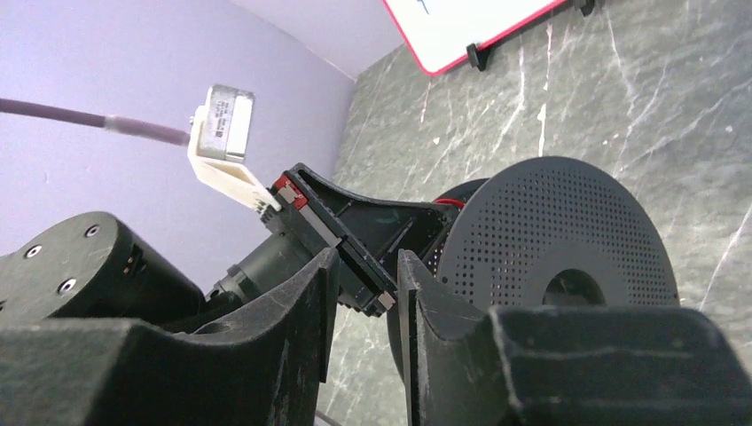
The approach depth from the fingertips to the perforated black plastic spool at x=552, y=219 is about 6.5 centimetres.
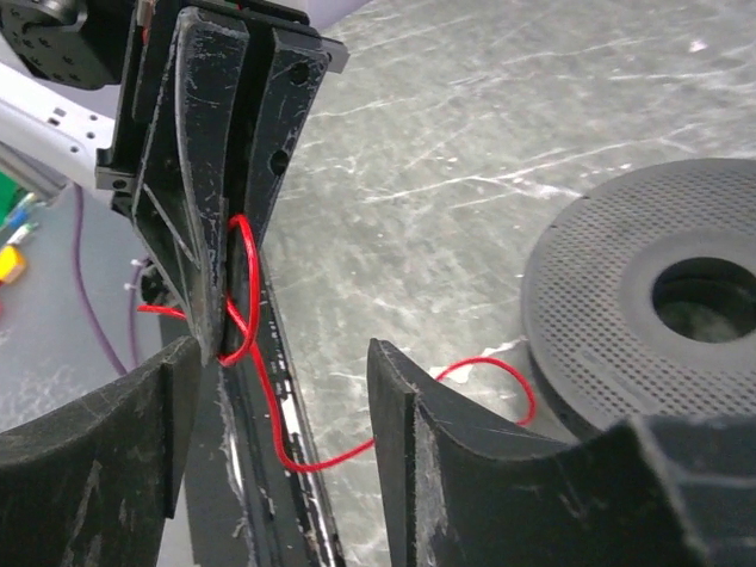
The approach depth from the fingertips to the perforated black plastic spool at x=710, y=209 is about 15.7 centimetres.
